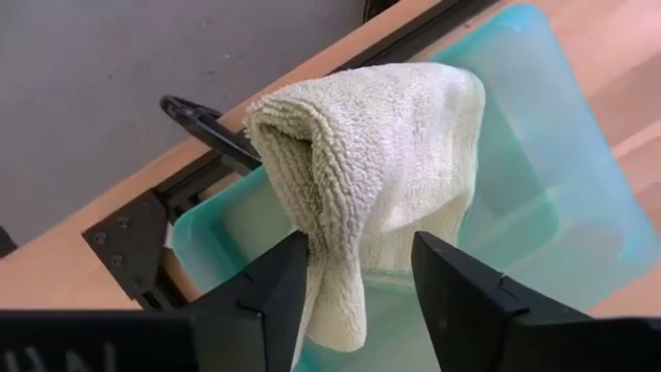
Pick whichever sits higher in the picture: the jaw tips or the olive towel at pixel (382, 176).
the olive towel at pixel (382, 176)
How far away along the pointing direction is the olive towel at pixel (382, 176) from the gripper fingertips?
roughly 1.3 centimetres
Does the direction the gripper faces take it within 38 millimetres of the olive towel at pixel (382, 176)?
yes
